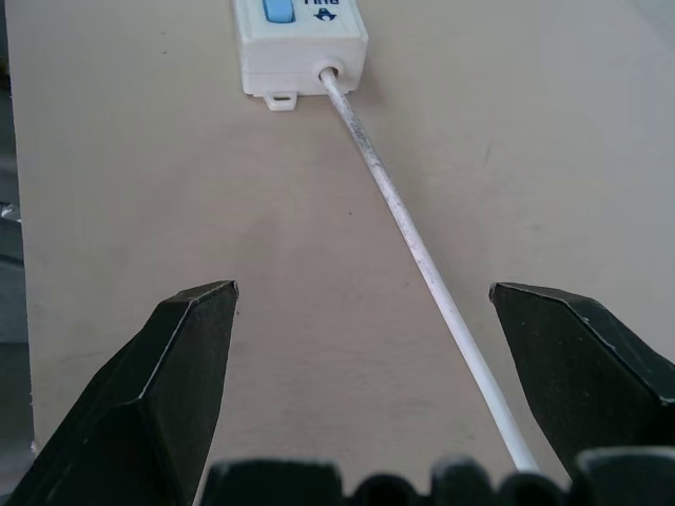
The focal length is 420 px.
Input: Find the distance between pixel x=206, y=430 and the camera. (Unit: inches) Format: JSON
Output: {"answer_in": 3.1}
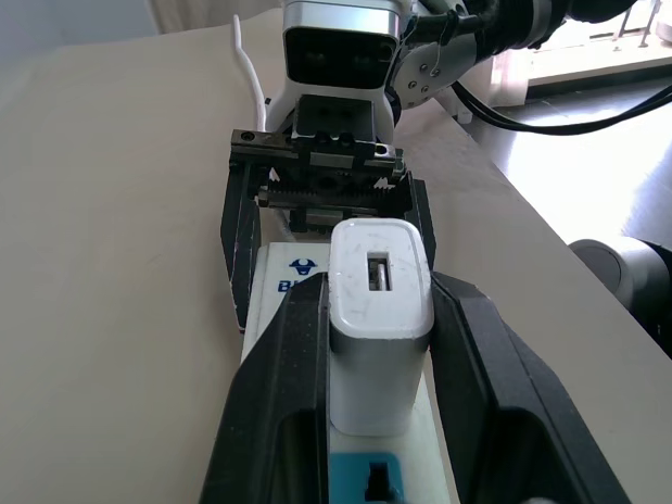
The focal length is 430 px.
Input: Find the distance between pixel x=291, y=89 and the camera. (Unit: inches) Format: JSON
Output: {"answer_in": 7.3}
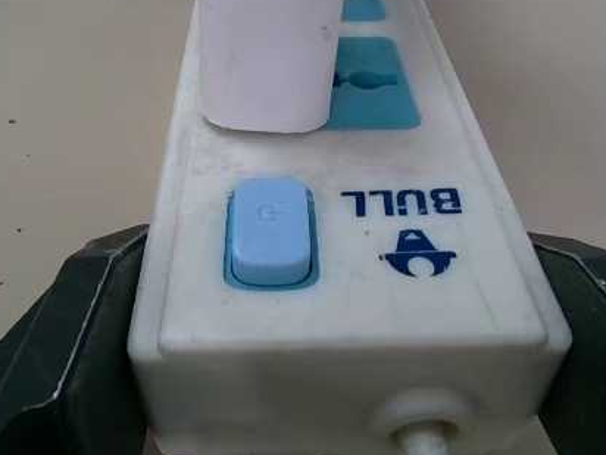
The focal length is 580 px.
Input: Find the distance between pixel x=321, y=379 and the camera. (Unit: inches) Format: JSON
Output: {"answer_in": 2.8}
